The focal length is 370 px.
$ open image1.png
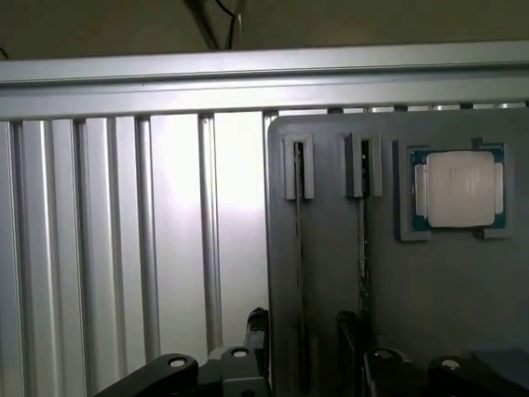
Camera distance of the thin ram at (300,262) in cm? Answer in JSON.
{"estimate_cm": 21.1}
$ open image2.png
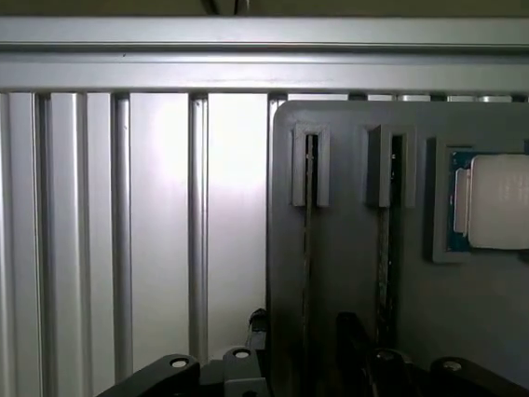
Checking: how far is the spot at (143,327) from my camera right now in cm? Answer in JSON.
{"estimate_cm": 18.6}
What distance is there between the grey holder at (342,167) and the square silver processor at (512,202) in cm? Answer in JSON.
{"estimate_cm": 7.6}
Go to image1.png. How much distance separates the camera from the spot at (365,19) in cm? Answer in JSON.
{"estimate_cm": 108.0}
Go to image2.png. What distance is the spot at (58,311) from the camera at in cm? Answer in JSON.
{"estimate_cm": 18.8}
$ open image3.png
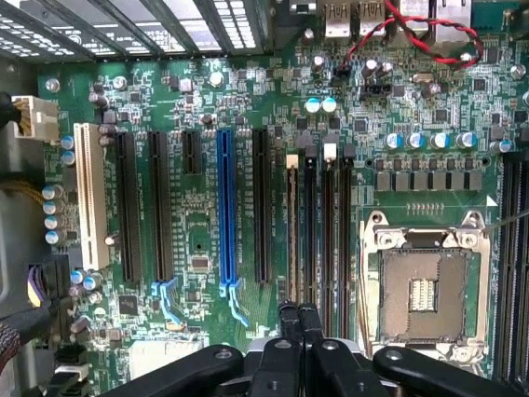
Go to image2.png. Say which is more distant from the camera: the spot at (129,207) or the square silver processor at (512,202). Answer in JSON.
{"estimate": "spot at (129,207)"}
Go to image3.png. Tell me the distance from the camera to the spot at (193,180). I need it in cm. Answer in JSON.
{"estimate_cm": 22.2}
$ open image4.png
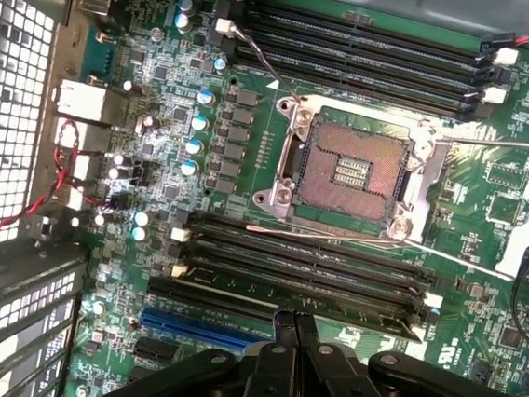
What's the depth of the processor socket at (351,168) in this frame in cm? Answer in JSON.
{"estimate_cm": 21.4}
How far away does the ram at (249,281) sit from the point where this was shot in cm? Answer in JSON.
{"estimate_cm": 21.3}
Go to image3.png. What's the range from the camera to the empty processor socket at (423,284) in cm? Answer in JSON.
{"estimate_cm": 21.6}
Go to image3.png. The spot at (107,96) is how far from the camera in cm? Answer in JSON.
{"estimate_cm": 22.1}
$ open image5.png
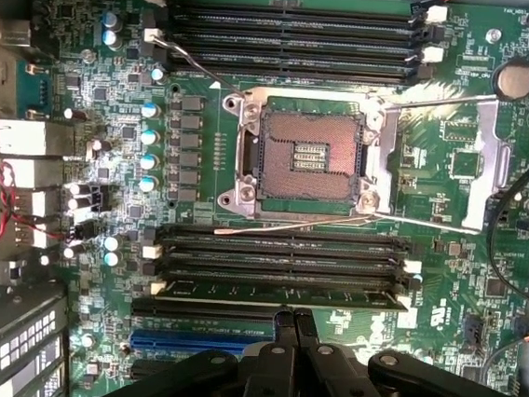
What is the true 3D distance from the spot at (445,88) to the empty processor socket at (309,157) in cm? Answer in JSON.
{"estimate_cm": 8.6}
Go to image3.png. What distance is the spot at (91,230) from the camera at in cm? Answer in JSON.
{"estimate_cm": 21.4}
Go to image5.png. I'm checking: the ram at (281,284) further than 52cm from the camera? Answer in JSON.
{"estimate": false}
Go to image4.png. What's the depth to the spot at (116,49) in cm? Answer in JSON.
{"estimate_cm": 21.6}
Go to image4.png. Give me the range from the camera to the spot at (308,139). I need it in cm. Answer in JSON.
{"estimate_cm": 21.1}
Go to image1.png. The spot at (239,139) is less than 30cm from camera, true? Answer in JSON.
{"estimate": true}
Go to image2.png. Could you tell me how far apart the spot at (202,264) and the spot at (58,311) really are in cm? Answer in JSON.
{"estimate_cm": 8.0}
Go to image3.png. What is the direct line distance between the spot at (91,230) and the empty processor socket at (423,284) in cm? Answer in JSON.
{"estimate_cm": 19.9}
